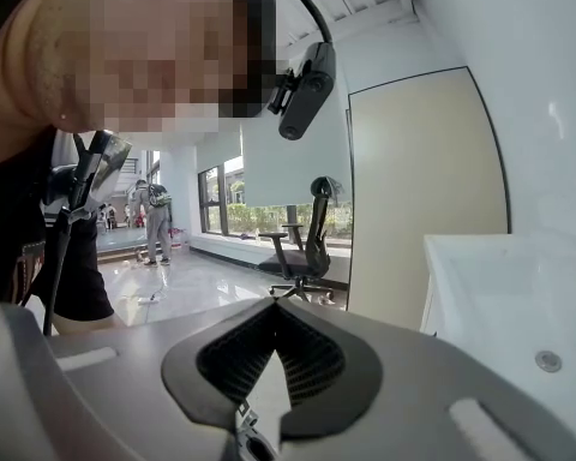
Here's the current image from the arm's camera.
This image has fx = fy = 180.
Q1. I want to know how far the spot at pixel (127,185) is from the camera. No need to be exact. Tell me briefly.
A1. 4.0 metres or so.

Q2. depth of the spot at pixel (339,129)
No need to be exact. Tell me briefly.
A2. Roughly 1.7 metres from the viewpoint.

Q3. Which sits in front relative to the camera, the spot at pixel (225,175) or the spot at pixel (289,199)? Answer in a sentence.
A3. The spot at pixel (289,199) is closer to the camera.

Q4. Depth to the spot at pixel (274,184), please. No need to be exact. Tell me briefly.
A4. Estimated at 2.4 metres.

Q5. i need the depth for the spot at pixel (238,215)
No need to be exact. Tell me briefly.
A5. Approximately 3.2 metres.

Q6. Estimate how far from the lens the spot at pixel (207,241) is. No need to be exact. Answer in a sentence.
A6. That's 3.5 metres.

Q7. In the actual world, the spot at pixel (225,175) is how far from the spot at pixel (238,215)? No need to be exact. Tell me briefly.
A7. Best guess: 0.8 metres.

